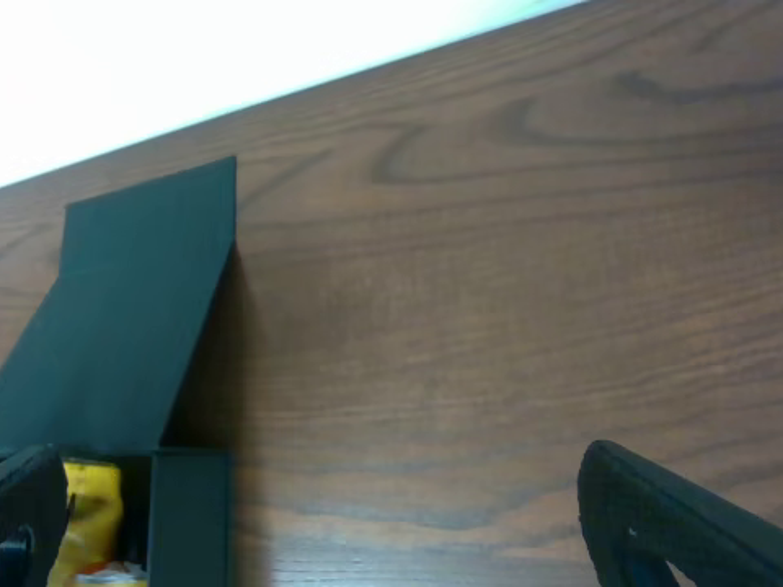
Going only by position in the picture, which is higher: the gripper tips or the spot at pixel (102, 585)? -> The gripper tips.
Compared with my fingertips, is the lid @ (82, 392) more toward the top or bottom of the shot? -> Top.
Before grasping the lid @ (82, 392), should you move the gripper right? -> No.
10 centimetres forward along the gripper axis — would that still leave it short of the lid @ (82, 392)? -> Yes.
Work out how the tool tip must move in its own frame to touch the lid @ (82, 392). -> Left 16.9 centimetres, down 15.2 centimetres and forward 24.1 centimetres.
